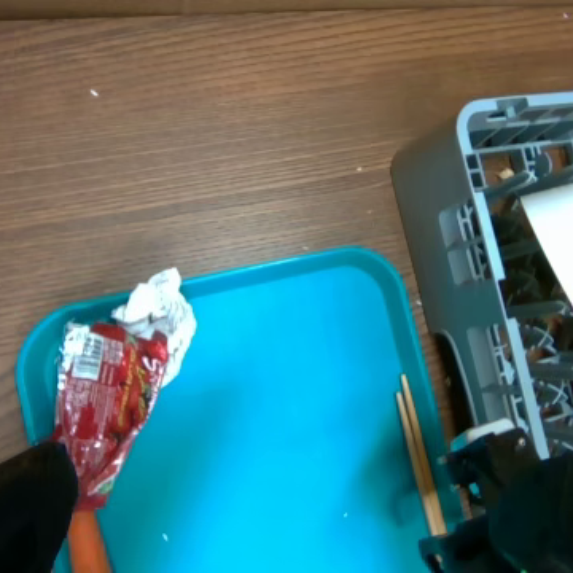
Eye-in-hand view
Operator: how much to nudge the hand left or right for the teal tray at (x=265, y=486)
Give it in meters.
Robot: 0.045 left
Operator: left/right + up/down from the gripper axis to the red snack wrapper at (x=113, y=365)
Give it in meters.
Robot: 0.143 left, 0.131 down
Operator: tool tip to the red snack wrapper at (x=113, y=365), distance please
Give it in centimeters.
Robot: 29.6
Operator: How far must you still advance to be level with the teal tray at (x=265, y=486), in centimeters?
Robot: 22.3
